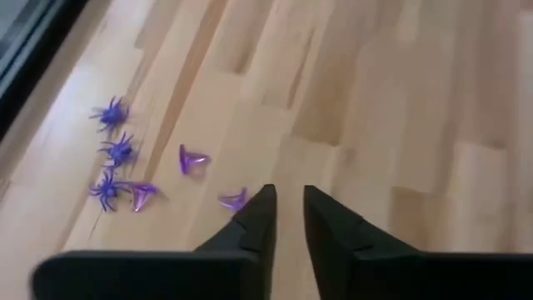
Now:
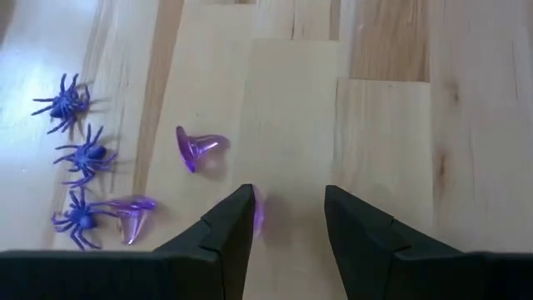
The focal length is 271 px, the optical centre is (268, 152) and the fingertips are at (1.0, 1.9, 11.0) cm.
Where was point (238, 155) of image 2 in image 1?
[215, 169]
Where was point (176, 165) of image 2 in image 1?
[174, 168]
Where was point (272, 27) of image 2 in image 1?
[252, 94]
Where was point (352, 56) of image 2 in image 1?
[296, 121]
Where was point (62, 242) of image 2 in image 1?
[93, 203]
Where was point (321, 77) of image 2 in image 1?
[274, 131]
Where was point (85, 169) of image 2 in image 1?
[116, 159]
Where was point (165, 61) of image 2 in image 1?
[181, 100]
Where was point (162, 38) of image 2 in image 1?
[182, 86]
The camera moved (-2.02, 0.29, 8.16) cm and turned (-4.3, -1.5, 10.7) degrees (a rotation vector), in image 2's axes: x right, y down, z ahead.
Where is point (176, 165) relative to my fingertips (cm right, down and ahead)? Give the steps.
In image 1: (174, 168)
Lens distortion: small
Without the rotation = (174, 168) rotated by (4.3, 1.5, -10.7) degrees = (185, 164)
Shift in x = 185 - 176 = 9 px, too small to triangulate
Depth by eye ≈ 13.4 cm
Right of the camera = (x - centre x) · depth / focal length = (176 - 268) · 13.4 / 271 = -4.5 cm
Down from the camera = (y - centre y) · depth / focal length = (165 - 152) · 13.4 / 271 = 0.6 cm
From the fingertips = (right, down, depth) - fingertips = (-4.5, 0.6, 13.4) - (1.0, 1.9, 11.0) = (-5.5, -1.3, 2.4) cm
Is that point where the fingertips would close? no
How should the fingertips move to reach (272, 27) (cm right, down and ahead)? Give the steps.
In image 1: (252, 94)
Lens distortion: small
Without the rotation = (252, 94) rotated by (4.3, 1.5, -10.7) degrees = (246, 76)
Shift in y = 76 - 27 = 49 px
Pixels from centre = 76 - 152 = -76 px
Depth = (focal length · move down - pixels from centre · move ahead) / shift = (271 · 0.29 - (-76) · 8.16) / 49 = (78.59 - (-620.16)) / 49 = 698.75 / 49 = 14.3 cm
Right of the camera = (x - centre x) · depth / focal length = (272 - 268) · 14.3 / 271 = 0.2 cm
Down from the camera = (y - centre y) · depth / focal length = (27 - 152) · 14.3 / 271 = -6.6 cm
From the fingertips = (right, down, depth) - fingertips = (0.2, -6.6, 14.3) - (1.0, 1.9, 11.0) = (-0.8, -8.5, 3.3) cm
Is that point where the fingertips would close? no
